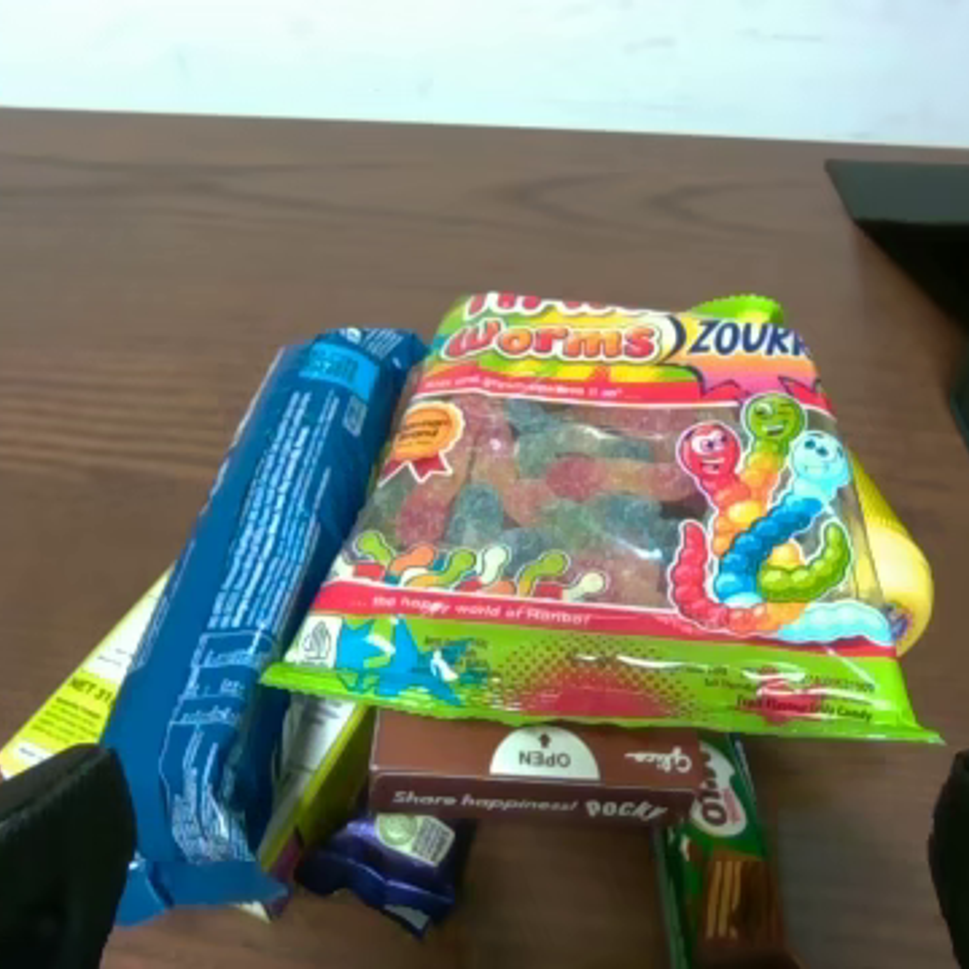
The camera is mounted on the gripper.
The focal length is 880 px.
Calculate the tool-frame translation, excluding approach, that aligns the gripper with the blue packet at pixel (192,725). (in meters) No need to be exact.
left: 0.07 meters, then down: 0.05 meters
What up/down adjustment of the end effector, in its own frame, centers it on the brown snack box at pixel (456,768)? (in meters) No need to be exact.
down: 0.07 meters
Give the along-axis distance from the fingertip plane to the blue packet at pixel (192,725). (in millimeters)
approximately 71 millimeters
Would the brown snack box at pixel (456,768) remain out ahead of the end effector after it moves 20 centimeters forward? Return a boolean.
false
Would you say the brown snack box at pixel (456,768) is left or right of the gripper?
left
